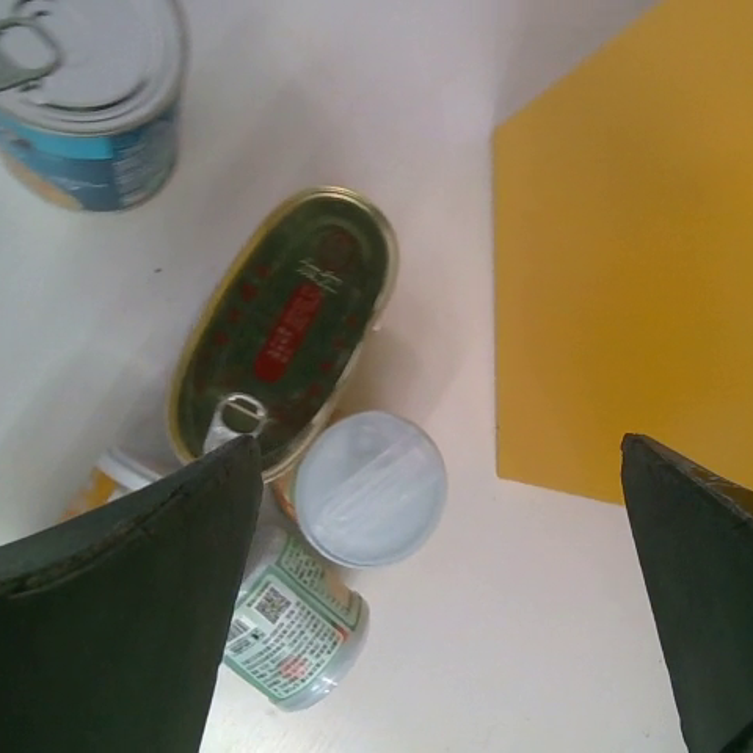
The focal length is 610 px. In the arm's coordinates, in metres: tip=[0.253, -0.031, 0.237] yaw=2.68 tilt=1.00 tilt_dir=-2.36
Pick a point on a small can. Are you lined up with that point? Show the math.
Small can: pixel (298, 623)
Where the gripper would land if it went straight down: (302, 433)
Offset right in the image ≈ 0.002 m
Offset up in the image ≈ -0.093 m
Image right, in the arm's axes = (cos(yaw), sin(yaw)) = (cos(2.68), sin(2.68)) = (-0.895, 0.445)
Image up, in the arm's axes = (-sin(yaw), cos(yaw)) = (-0.445, -0.895)
Move = offset right × image right + offset up × image up = 0.002 × (-0.895, 0.445) + (-0.093) × (-0.445, -0.895) = (0.040, 0.084) m
Target = tip + move = (0.253, -0.031) + (0.040, 0.084) = (0.293, 0.053) m
Length of the move = √(0.040² + 0.084²) = 0.093 m
Lined up (within 0.02 m)? 0.093 ≥ 0.02, so no
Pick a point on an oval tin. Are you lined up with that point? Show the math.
Oval tin: pixel (278, 336)
Where the gripper would land if it went straight down: (302, 433)
Offset right in the image ≈ -0.011 m
Offset up in the image ≈ 0.045 m
Image right, in the arm's axes = (cos(yaw), sin(yaw)) = (cos(2.68), sin(2.68)) = (-0.895, 0.445)
Image up, in the arm's axes = (-sin(yaw), cos(yaw)) = (-0.445, -0.895)
Move = offset right × image right + offset up × image up = -0.011 × (-0.895, 0.445) + 0.045 × (-0.445, -0.895) = (-0.010, -0.045) m
Target = tip + move = (0.253, -0.031) + (-0.010, -0.045) = (0.243, -0.076) m
Length of the move = √((-0.010)² + (-0.045)²) = 0.046 m
Lined up (within 0.02 m)? 0.046 ≥ 0.02, so no
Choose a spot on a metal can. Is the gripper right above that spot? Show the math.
Metal can: pixel (72, 85)
Where the gripper would land if it went straight down: (302, 433)
Offset right in the image ≈ -0.092 m
Offset up in the image ≈ 0.131 m
Image right, in the arm's axes = (cos(yaw), sin(yaw)) = (cos(2.68), sin(2.68)) = (-0.895, 0.445)
Image up, in the arm's axes = (-sin(yaw), cos(yaw)) = (-0.445, -0.895)
Move = offset right × image right + offset up × image up = -0.092 × (-0.895, 0.445) + 0.131 × (-0.445, -0.895) = (0.024, -0.158) m
Target = tip + move = (0.253, -0.031) + (0.024, -0.158) = (0.277, -0.189) m
Length of the move = √(0.024² + (-0.158)²) = 0.160 m
Lined up (within 0.02 m)? 0.160 ≥ 0.02, so no
